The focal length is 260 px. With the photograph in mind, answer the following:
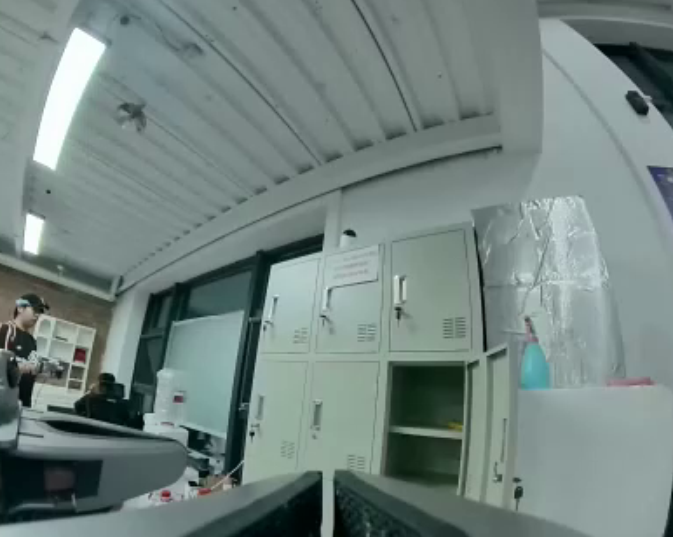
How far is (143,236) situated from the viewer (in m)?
2.813

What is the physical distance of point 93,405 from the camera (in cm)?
190.4

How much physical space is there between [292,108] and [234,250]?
144.1 cm

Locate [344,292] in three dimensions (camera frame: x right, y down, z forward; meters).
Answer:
(0.030, 0.088, 1.001)

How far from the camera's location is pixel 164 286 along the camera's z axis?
3.349m

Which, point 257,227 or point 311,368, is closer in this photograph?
point 311,368

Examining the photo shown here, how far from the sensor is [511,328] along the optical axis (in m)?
0.723

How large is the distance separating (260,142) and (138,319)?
3243 millimetres

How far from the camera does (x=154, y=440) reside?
11.8 centimetres

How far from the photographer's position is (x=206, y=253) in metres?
2.626

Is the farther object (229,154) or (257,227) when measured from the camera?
(257,227)

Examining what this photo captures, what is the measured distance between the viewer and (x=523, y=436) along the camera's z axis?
46.8cm

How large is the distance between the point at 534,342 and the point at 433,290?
0.342 meters

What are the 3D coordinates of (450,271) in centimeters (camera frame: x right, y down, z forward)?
(37.0, -0.1, 83.5)

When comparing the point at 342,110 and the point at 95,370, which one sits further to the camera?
the point at 95,370

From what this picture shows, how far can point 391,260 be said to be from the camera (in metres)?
0.963

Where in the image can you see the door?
(499, 422)

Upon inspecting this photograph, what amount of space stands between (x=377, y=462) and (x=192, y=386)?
243.3 cm
